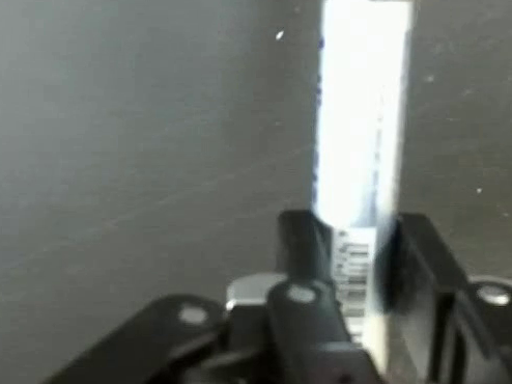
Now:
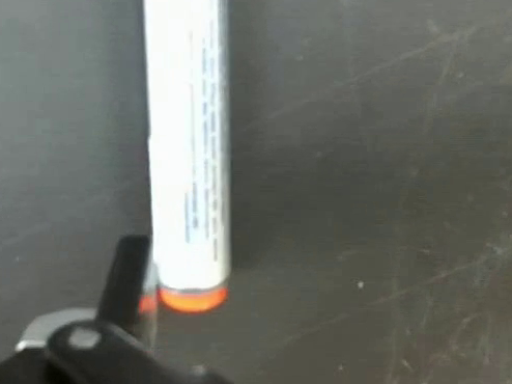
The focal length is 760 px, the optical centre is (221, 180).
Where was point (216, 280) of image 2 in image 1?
moved
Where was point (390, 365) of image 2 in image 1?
hidden
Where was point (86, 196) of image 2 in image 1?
[94, 223]
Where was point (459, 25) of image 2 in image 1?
[410, 105]
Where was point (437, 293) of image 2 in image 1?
hidden
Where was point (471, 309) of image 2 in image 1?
hidden
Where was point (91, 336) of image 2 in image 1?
on the gripper
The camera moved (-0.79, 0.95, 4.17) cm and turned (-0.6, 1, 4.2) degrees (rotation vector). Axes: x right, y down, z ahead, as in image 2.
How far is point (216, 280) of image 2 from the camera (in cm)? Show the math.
In image 1: it moved, so can't triangulate
Depth by eye ≈ 18.4 cm
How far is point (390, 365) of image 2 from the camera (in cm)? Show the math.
In image 1: hidden, so can't triangulate
Depth by eye ≈ 23.0 cm
